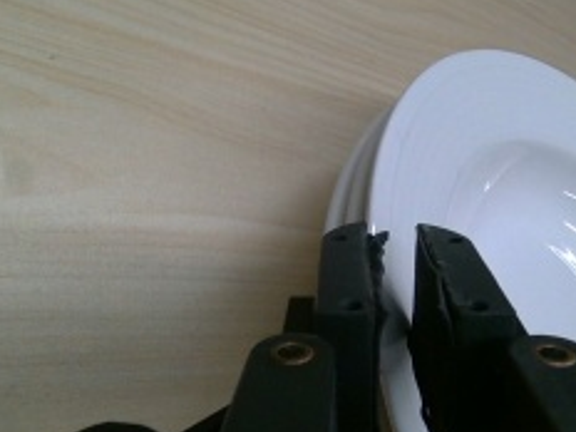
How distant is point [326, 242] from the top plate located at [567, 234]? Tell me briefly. Best guess: 15.1 cm.
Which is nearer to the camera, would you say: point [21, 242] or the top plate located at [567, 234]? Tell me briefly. Point [21, 242] is closer to the camera.
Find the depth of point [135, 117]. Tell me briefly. About 16.4 cm from the camera.
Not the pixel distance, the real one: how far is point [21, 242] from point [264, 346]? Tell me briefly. Roughly 8.3 cm.
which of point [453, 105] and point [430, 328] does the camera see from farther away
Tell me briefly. Point [453, 105], I'd say.
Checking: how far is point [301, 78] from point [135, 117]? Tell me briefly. Roughly 7.2 cm.
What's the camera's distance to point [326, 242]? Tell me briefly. 10.1 cm or so.
